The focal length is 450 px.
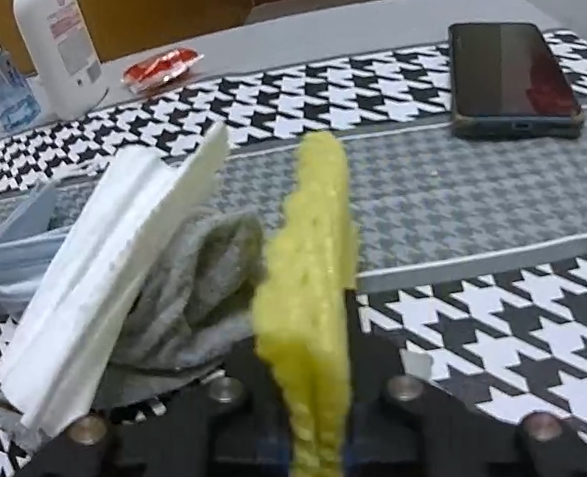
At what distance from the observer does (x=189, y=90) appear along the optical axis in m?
0.36

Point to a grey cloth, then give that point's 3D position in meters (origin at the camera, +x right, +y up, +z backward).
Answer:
[194,296], at (-0.033, -0.020, -0.147)

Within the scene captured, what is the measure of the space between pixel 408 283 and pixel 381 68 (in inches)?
8.05

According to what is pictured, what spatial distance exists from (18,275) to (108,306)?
88 mm

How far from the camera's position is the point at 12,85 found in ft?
1.32

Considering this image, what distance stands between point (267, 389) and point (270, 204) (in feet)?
0.48

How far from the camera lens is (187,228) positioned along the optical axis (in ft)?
0.47

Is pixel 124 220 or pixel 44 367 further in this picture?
pixel 124 220

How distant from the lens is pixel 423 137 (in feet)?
0.78

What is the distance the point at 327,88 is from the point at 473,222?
0.17m

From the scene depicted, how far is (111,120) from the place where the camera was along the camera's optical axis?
1.176 ft

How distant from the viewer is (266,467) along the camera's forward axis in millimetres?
69

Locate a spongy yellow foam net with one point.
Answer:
[312, 274]

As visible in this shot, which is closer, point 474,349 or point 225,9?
point 474,349

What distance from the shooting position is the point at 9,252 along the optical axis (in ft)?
0.57

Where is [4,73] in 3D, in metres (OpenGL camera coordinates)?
(-0.316, 0.167, -0.390)

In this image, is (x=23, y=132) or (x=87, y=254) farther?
(x=23, y=132)

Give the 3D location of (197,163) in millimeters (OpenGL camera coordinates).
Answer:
(-30, 23, -139)

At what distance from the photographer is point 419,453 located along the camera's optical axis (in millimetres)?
67
